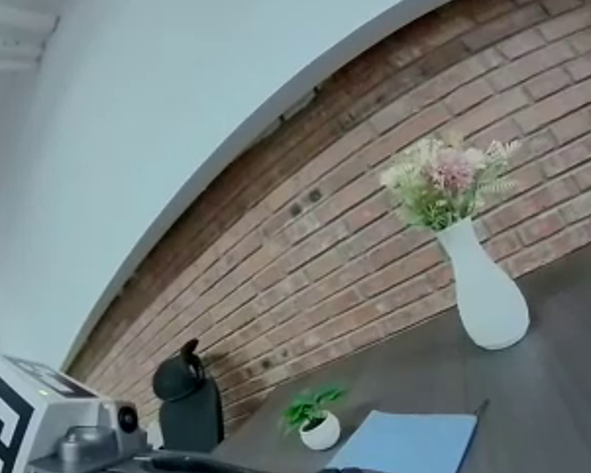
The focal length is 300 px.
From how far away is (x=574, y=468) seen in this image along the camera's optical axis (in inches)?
4.51

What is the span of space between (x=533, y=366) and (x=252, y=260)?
2.615 feet

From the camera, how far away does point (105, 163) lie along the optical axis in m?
1.039

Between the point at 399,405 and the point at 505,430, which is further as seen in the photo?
the point at 399,405

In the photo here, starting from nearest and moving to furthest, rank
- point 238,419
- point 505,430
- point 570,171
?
point 505,430 → point 570,171 → point 238,419

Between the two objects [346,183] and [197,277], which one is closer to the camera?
[346,183]

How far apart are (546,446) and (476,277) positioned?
0.262 metres

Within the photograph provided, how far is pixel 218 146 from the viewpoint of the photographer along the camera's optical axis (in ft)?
2.629

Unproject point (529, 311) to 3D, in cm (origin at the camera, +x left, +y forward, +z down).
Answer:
(-40.0, 40.5, 10.7)

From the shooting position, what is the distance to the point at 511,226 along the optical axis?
603 millimetres

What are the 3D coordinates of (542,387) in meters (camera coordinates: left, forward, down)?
(-0.266, 0.222, 0.148)

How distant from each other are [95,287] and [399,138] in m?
1.242

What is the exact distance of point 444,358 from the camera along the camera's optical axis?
434 millimetres

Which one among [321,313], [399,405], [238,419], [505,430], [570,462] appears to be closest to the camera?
[570,462]

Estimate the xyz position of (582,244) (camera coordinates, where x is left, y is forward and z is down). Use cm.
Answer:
(-65.9, 51.9, -2.9)

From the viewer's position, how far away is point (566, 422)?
6.25 inches

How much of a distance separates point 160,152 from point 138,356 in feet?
3.128

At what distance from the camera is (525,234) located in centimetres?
58.7

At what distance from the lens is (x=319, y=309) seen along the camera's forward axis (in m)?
0.842

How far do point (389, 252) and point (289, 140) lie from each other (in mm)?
415

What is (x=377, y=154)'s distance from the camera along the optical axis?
75.0cm

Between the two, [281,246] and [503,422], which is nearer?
[503,422]

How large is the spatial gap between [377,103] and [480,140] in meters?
0.265
